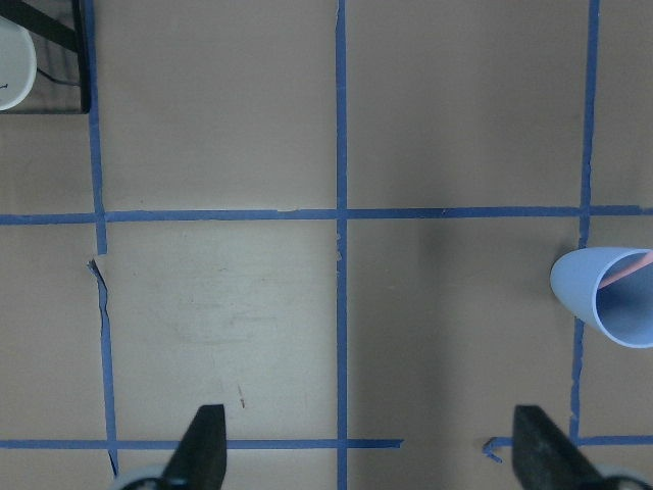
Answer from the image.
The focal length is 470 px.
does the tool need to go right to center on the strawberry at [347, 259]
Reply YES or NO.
Can't see any strawberry
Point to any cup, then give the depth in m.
[612, 296], 0.46 meters
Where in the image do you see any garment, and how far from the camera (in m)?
No garment visible
